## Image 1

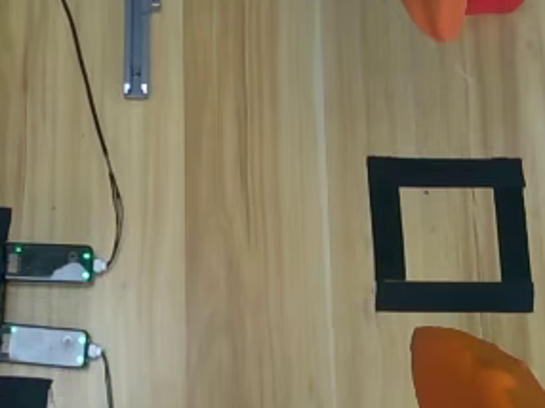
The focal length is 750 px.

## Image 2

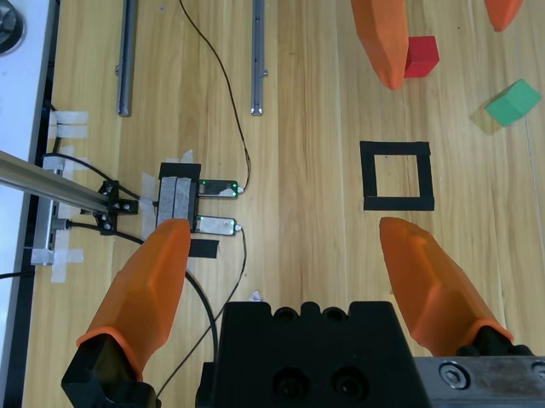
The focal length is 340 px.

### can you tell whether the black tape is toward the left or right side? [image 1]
Right.

